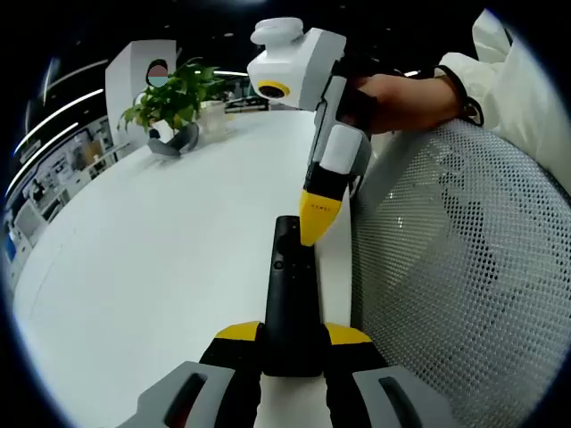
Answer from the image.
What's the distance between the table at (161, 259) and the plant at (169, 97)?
Approximately 52.8 cm.
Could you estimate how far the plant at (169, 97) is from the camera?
36.7 cm from the camera.
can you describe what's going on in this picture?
a gripper with yellow-tipped fingers is holding a long black object over a white table, while another yellow-tipped gripper, held by a person's hand, reaches in from above. there's a grey mesh container on the right and a leafy green plant further back. the background looks like a big indoor room with bright strip lights on a dark ceiling.
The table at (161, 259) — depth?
Roughly 17.1 cm.
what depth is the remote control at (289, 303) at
It's about 11.7 cm away.
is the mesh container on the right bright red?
no, it's grey
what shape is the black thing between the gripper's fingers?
long and thin, roughly rectangular
